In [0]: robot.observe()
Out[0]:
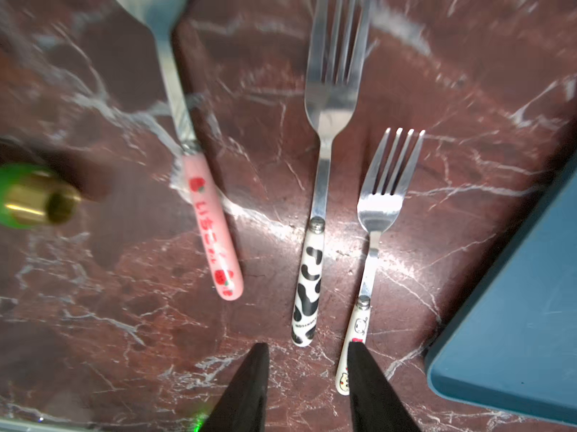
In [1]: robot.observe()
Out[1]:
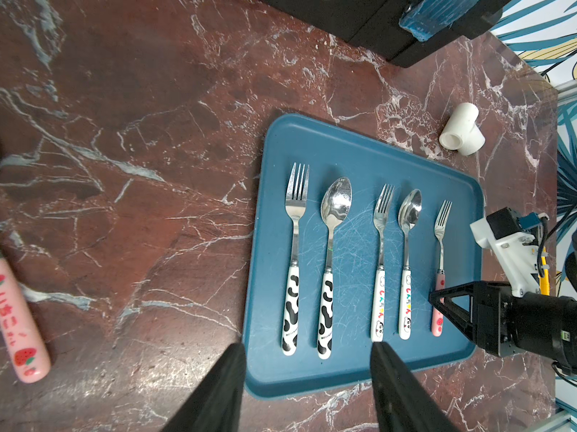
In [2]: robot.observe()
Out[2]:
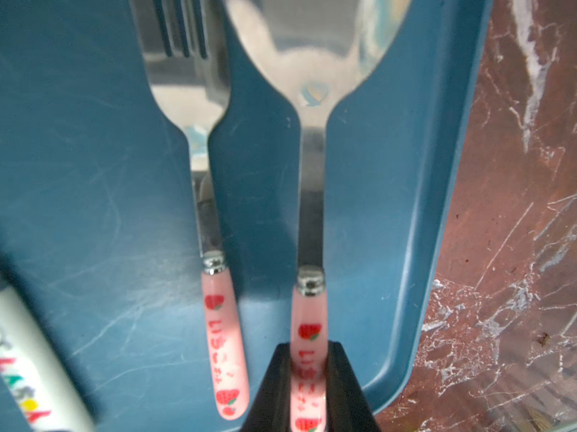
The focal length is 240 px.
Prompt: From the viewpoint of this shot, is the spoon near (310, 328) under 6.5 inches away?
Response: yes

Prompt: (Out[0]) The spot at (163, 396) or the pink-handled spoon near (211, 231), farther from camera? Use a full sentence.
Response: Comparing how far the spot at (163, 396) and the pink-handled spoon near (211, 231) are from the camera, the farther is the spot at (163, 396).

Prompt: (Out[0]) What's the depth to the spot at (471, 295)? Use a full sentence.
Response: Measured from the camera, the spot at (471, 295) is 5.4 inches away.

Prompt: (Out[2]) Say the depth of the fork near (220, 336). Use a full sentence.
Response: The camera is separated from the fork near (220, 336) by 4.0 inches.

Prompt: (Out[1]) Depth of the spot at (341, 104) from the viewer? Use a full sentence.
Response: From where the picture was taken, the spot at (341, 104) is about 11.6 inches away.

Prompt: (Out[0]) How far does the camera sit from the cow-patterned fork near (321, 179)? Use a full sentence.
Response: The range from the camera to the cow-patterned fork near (321, 179) is 4.8 inches.

